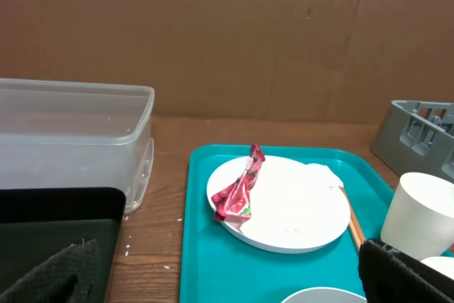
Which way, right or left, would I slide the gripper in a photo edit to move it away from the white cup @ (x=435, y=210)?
left
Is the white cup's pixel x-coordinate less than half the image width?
no
